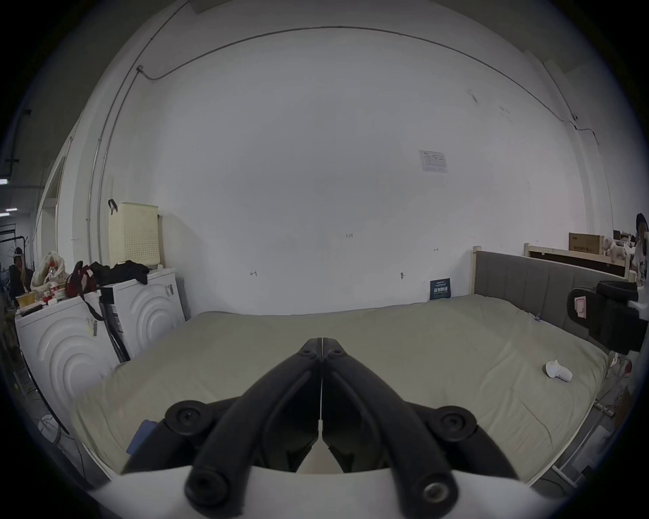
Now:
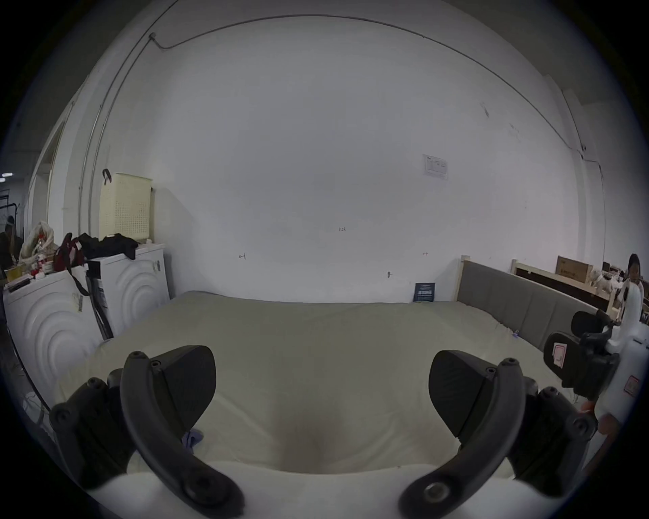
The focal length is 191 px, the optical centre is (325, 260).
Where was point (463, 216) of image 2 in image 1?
[469, 207]
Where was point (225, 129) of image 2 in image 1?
[224, 151]
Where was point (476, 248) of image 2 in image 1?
[487, 237]
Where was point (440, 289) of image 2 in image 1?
[455, 283]
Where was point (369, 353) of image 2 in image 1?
[389, 356]
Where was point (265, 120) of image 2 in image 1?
[260, 138]
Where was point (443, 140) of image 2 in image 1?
[437, 134]
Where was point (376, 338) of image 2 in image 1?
[395, 340]
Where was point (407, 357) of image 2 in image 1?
[429, 355]
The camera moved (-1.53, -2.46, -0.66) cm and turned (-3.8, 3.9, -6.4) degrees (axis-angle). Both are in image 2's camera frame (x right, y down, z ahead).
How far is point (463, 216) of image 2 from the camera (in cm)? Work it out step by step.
Match in image 1: (469, 207)
Lens distortion: too large to triangulate
Depth ≈ 119.0 cm
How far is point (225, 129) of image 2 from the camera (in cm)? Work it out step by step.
Match in image 1: (224, 151)
Lens distortion: too large to triangulate
Depth ≈ 100.9 cm
